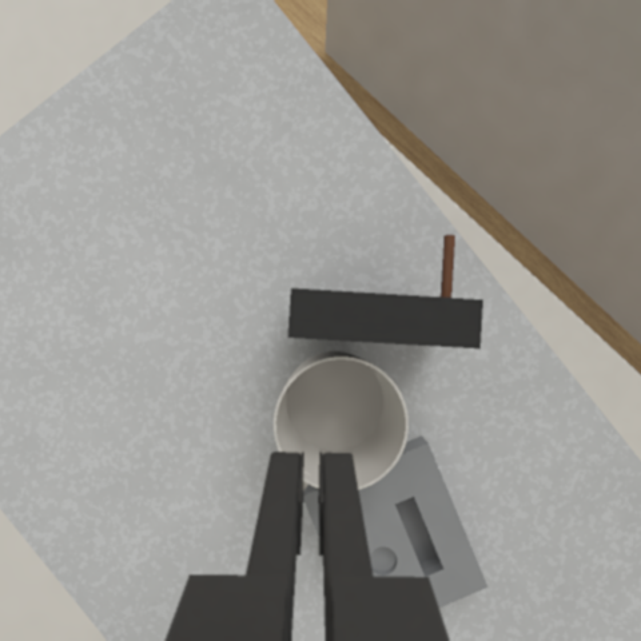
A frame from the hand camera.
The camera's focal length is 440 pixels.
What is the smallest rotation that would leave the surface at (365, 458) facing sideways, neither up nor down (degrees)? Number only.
1
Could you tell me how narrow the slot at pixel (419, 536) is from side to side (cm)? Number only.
1.4
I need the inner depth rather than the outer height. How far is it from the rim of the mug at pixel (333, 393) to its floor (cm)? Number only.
6.7
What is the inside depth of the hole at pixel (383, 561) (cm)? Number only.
0.5
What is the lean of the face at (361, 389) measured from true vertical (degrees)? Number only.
90
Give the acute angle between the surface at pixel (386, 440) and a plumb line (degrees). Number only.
1
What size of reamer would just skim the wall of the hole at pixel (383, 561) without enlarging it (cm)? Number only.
1.9
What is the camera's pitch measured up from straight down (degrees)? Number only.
1
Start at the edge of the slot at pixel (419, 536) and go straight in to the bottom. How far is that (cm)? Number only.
1.7
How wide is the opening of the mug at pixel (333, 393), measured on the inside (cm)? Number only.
7.0
